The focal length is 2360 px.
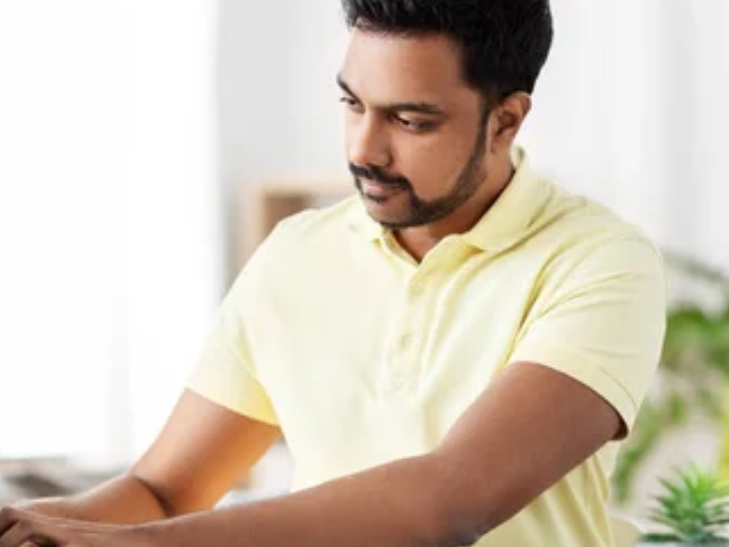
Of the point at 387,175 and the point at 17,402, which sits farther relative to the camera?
the point at 17,402

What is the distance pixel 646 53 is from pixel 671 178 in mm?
333

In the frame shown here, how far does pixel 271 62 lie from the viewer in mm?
6496

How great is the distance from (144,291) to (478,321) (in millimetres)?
3387

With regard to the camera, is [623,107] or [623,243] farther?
[623,107]

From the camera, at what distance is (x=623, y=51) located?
6.17m

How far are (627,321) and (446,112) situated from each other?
274mm

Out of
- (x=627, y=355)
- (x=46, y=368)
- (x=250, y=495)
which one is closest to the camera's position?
(x=627, y=355)

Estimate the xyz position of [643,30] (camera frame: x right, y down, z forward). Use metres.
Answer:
(0.73, -0.63, 6.16)

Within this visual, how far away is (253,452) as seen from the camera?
2561mm

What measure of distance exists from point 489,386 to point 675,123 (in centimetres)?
413

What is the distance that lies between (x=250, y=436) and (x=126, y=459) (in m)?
2.83

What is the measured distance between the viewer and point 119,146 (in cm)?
561

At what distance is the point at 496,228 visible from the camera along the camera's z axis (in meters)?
2.40

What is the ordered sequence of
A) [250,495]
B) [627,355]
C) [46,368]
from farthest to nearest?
1. [46,368]
2. [250,495]
3. [627,355]

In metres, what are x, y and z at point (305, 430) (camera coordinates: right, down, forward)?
(-0.06, 0.16, 2.43)

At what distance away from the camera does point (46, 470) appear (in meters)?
4.59

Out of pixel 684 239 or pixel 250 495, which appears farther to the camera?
pixel 684 239

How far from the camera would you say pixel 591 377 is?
2.19 m

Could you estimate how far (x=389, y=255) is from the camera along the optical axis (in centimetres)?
245

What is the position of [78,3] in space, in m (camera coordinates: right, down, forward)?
(-0.67, -0.63, 5.52)

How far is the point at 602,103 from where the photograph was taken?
6205mm

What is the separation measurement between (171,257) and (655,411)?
125 centimetres
